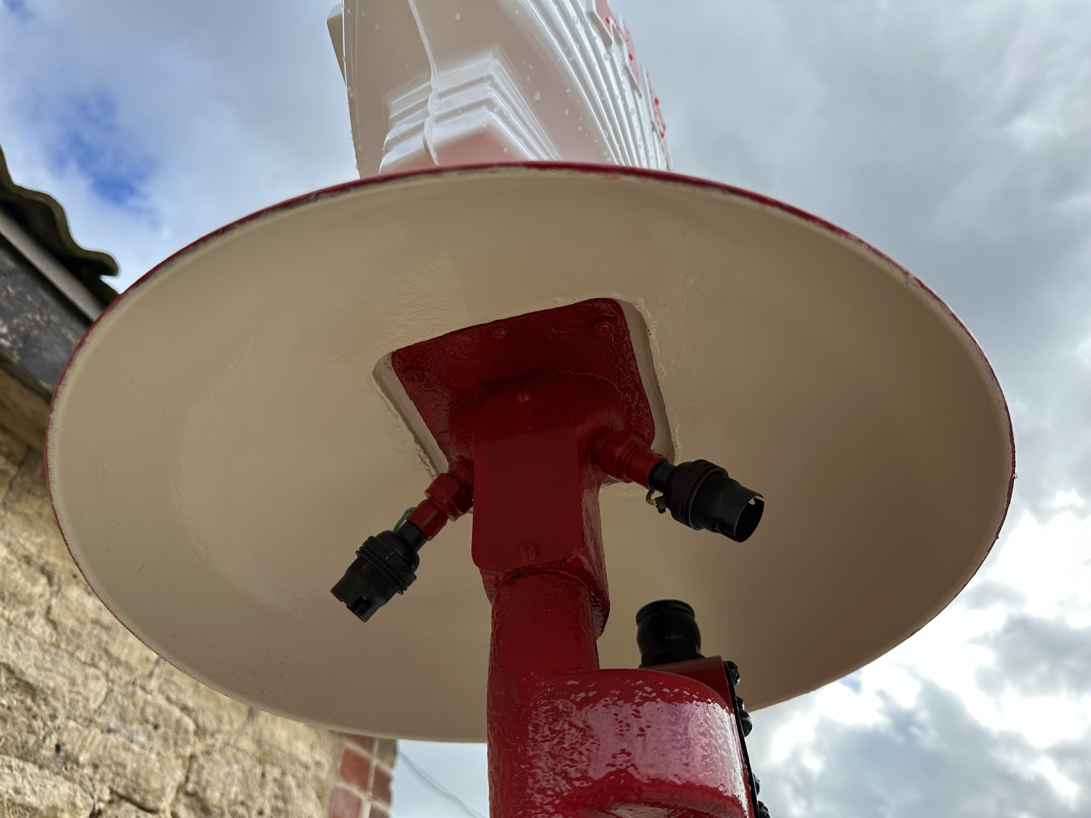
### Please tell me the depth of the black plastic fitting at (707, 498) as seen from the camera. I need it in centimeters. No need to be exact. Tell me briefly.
The depth is 52 cm.

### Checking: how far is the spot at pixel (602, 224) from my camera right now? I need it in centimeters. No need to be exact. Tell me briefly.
The depth is 50 cm.

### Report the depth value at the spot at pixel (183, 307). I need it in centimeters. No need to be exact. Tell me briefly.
It's about 51 cm away.

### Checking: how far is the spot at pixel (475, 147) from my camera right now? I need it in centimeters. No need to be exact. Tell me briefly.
Depth: 71 cm.

